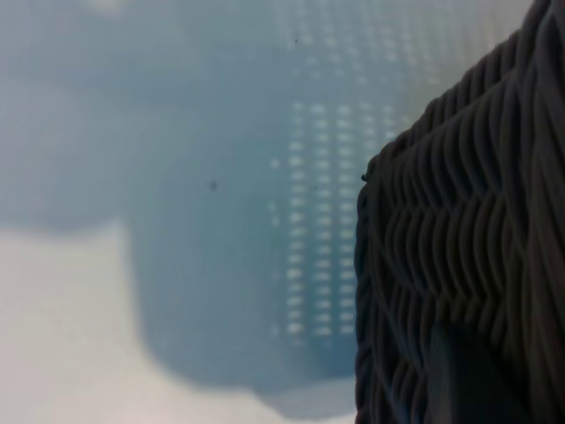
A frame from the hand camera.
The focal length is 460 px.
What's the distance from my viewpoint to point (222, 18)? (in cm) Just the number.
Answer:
18.3
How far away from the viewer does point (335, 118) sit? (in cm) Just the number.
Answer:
20.2
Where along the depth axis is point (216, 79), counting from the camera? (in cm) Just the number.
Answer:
17.8
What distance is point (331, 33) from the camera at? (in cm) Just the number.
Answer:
20.5
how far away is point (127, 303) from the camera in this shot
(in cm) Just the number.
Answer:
16.7
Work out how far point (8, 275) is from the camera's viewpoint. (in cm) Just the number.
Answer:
15.3
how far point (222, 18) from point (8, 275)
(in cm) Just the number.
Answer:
12.2
